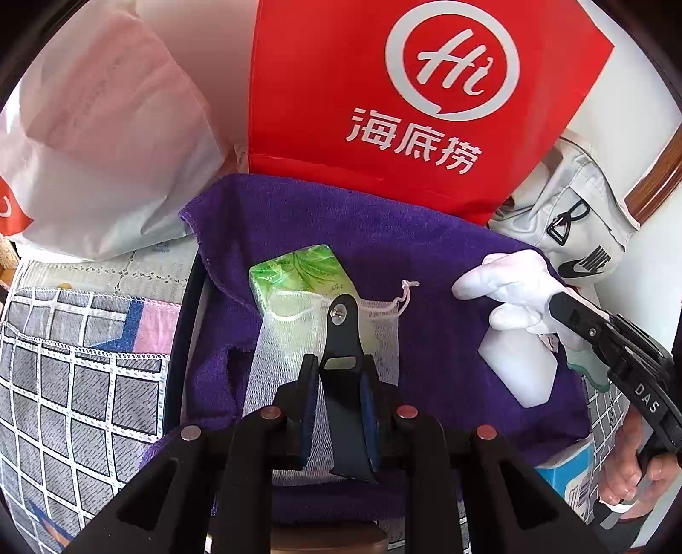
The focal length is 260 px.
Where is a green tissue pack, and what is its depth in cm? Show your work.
Pixel: (313, 268)
Endpoints: (250, 286), (344, 271)
Apparent span = √((344 - 250)² + (286 - 271)²) = 95 px
Real span ≈ 5.7 cm
Distance = focal length · real span / apparent span = 260 · 5.7 / 95 = 15.6 cm
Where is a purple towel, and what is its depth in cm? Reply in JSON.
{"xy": [247, 220], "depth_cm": 17.1}
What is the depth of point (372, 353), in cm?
14.1
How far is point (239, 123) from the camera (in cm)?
15.6
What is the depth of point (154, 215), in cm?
13.3
